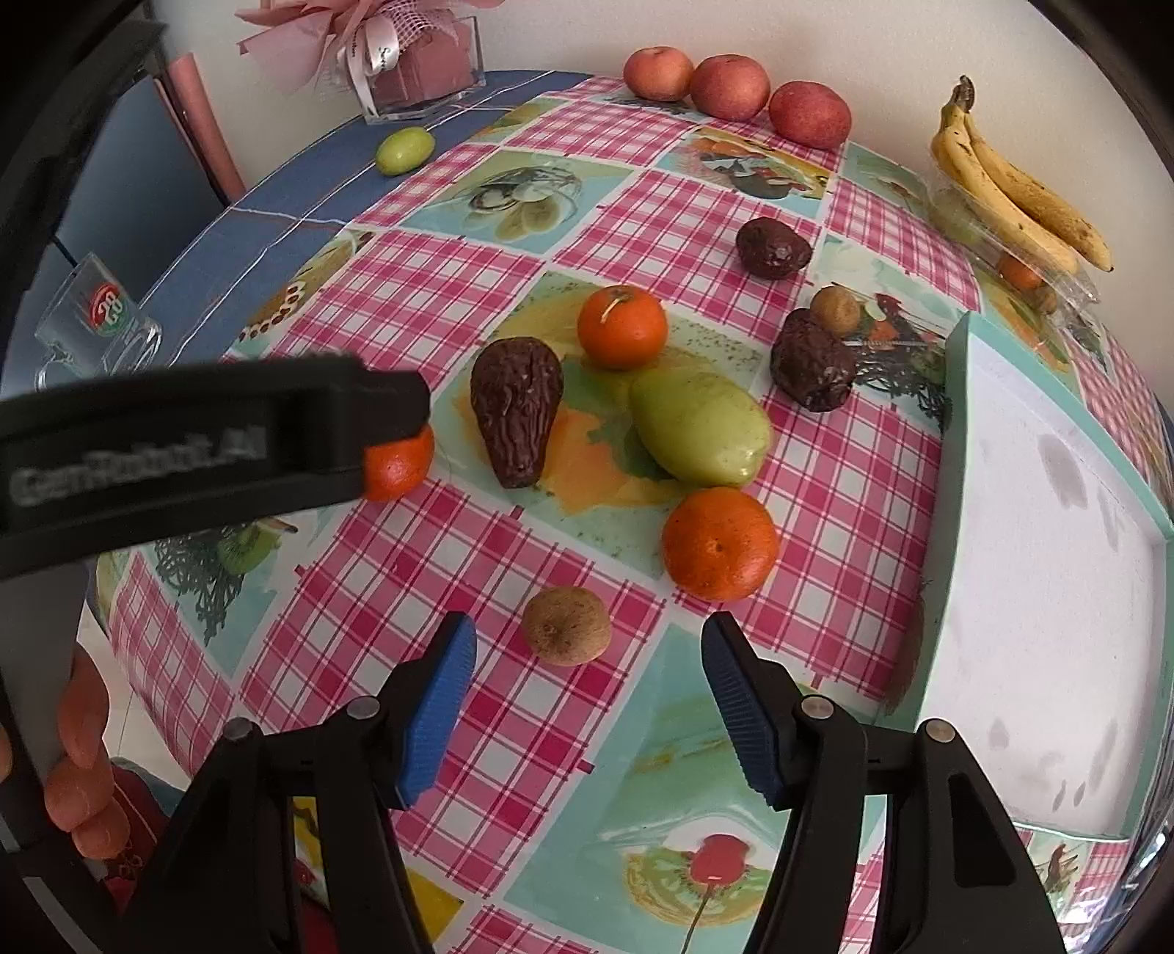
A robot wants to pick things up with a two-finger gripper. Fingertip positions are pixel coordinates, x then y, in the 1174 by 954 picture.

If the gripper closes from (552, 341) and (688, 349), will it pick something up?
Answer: Yes

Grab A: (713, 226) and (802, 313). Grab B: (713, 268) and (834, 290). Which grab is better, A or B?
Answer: A

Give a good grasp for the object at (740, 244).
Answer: [[711, 247], [828, 272]]

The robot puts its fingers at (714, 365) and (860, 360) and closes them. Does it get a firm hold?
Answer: Yes

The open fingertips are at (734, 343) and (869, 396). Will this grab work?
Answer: Yes

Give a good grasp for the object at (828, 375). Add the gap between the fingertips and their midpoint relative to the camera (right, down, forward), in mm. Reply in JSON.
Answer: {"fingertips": [[746, 346], [860, 400]], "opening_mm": 55, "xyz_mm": [93, -56, 168]}

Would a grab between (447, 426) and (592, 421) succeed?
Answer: Yes

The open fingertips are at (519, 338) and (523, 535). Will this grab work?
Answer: Yes

